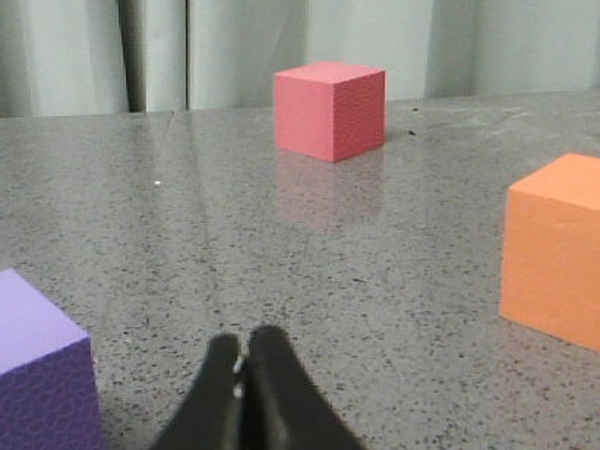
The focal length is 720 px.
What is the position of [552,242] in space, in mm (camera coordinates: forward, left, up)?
(303, -101, -7)

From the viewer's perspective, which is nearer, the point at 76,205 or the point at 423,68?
the point at 76,205

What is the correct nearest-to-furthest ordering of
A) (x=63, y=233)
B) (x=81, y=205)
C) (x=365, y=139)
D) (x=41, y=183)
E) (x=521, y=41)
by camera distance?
(x=63, y=233) < (x=81, y=205) < (x=41, y=183) < (x=365, y=139) < (x=521, y=41)

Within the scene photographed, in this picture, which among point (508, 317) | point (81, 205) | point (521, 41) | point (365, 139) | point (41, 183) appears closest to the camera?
point (508, 317)

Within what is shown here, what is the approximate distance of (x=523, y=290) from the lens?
32.0 centimetres

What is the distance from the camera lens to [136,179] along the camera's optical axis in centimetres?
50.9

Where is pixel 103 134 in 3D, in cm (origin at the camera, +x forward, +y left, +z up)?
(61.6, 17.2, 7.9)

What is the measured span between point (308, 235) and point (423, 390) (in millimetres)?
150

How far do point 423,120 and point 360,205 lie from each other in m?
0.204

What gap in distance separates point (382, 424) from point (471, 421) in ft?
0.104

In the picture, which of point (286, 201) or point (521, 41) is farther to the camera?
point (521, 41)

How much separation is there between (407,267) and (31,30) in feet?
1.544

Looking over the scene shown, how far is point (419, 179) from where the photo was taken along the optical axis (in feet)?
1.634

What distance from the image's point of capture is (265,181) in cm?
50.1

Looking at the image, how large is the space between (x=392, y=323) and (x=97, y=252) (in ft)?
0.565

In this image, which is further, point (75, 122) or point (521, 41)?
point (521, 41)

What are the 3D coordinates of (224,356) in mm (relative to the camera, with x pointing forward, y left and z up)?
(104, 11, -19)

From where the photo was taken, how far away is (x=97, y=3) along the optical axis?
0.641m

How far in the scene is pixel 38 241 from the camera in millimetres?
414

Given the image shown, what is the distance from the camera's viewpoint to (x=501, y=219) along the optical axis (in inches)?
17.06

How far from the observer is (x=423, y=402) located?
277mm

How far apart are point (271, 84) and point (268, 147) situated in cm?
16.7

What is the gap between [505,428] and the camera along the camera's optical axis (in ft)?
0.868
